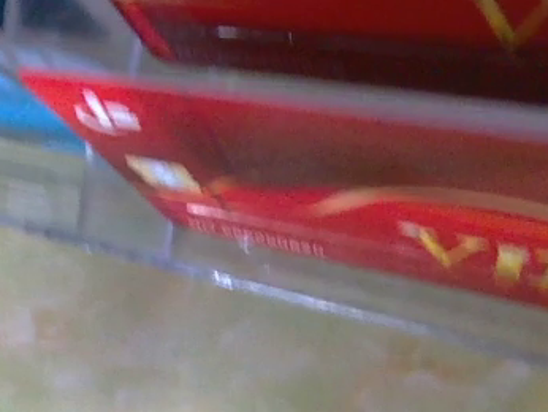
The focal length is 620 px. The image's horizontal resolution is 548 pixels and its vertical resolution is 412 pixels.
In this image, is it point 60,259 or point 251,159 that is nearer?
point 251,159

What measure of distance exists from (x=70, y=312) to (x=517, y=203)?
0.332 feet

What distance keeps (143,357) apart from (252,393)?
25 millimetres

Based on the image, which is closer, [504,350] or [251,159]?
[251,159]

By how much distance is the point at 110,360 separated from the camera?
0.433 ft

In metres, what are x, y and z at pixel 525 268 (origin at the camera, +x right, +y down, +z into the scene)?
(0.036, 0.009, 0.089)

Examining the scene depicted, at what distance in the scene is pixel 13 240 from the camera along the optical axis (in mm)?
142

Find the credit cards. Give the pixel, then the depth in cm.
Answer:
(417, 260), 9.9 cm

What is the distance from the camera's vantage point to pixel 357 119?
0.062 meters

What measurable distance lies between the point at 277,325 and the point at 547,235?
58mm

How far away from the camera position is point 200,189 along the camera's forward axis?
0.320ft

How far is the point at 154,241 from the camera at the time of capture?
0.129m

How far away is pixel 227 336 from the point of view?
0.123m

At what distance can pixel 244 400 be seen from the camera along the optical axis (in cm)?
12.1

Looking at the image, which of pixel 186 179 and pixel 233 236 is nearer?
pixel 186 179

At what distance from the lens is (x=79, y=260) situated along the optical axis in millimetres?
136

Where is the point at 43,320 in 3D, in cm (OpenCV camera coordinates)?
(-5.3, 2.6, 13.8)
